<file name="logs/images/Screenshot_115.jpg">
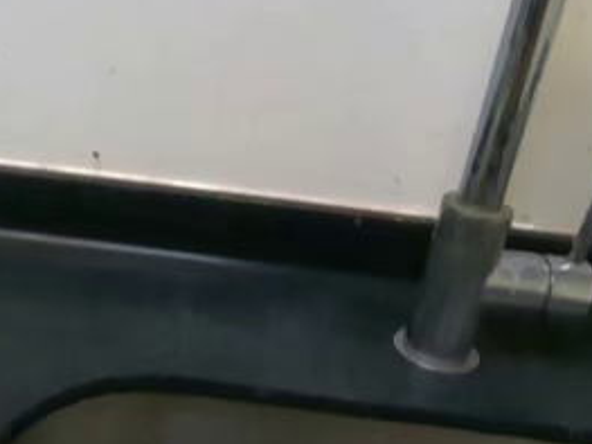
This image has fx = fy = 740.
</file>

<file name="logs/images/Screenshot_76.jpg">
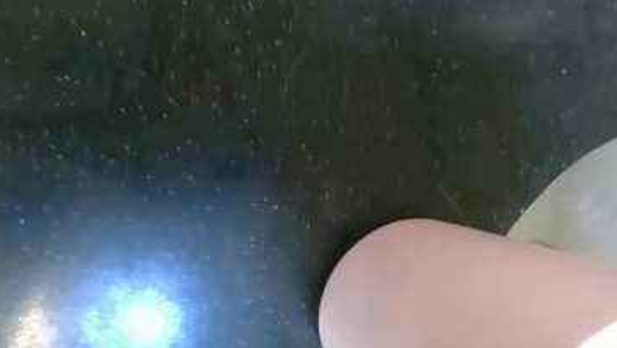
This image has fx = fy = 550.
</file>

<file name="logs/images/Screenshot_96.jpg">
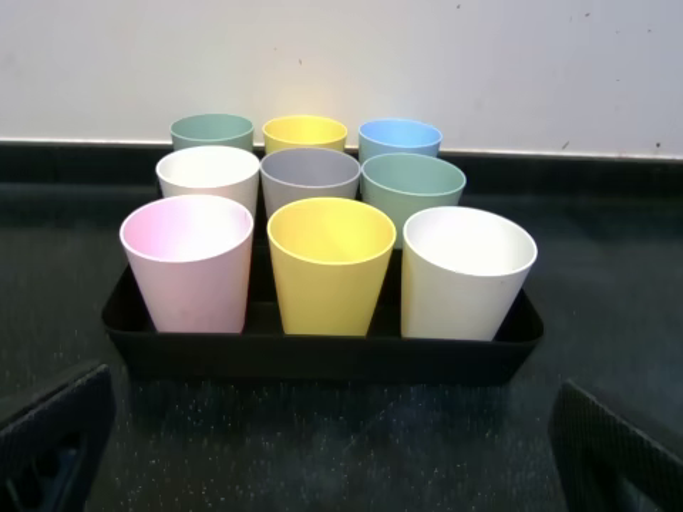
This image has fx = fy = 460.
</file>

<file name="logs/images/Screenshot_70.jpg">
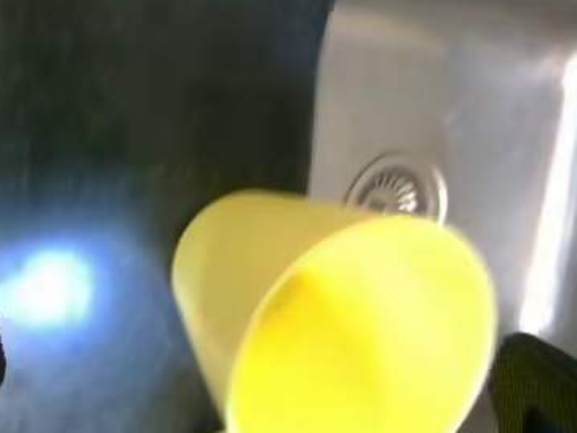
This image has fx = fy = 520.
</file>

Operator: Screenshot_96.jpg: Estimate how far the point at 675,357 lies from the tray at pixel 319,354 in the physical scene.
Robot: Around 24.7 centimeters, point to point.
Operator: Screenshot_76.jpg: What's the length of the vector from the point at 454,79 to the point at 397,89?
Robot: Roughly 1.9 centimeters.
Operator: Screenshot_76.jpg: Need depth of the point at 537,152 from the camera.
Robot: It's about 19.4 centimeters away.
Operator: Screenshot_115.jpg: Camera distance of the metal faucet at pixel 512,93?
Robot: Approximately 40.7 centimeters.
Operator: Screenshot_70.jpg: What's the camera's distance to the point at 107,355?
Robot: The camera is 17.8 centimeters from the point at 107,355.
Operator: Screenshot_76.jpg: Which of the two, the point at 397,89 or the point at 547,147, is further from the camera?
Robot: The point at 547,147 sits farther back.
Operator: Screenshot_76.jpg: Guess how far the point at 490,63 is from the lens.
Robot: It's 17.9 centimeters away.
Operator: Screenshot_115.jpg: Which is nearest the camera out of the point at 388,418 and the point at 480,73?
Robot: The point at 388,418 is nearer the lens.
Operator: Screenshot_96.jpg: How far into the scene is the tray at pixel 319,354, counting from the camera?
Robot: Roughly 27.0 centimeters from the viewpoint.
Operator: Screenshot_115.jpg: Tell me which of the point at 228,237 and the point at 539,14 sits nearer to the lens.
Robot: The point at 539,14 sits closer.
